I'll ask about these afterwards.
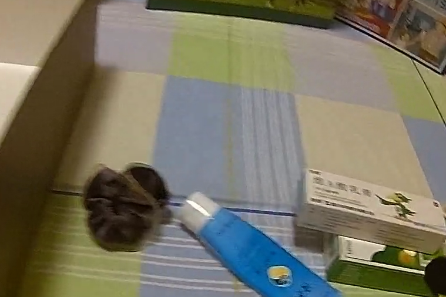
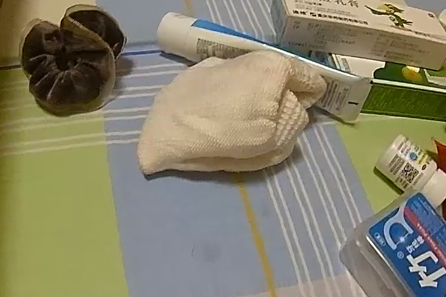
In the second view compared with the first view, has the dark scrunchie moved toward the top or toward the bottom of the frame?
toward the top
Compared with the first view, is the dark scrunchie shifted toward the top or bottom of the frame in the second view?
top
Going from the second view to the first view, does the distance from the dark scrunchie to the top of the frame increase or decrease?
increase
